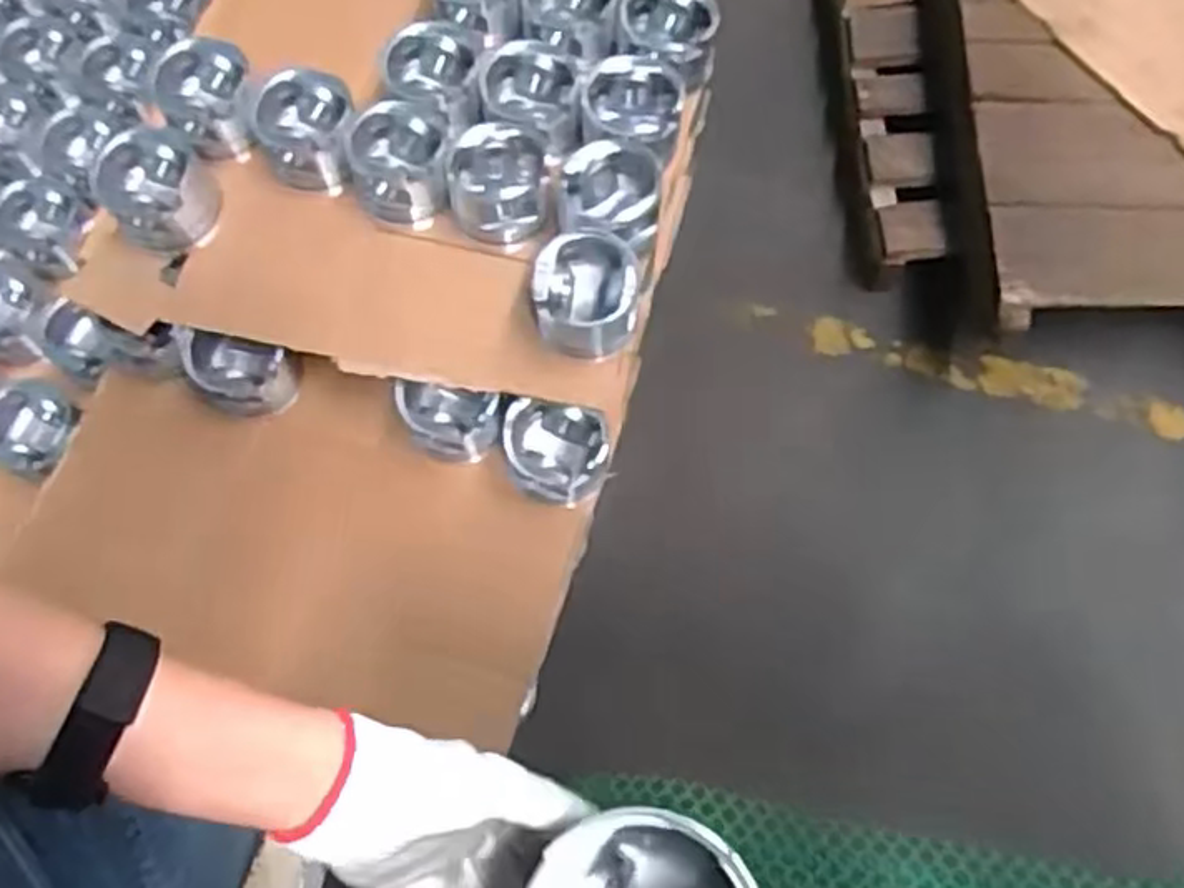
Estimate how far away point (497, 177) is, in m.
1.10
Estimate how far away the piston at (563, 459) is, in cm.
111.5
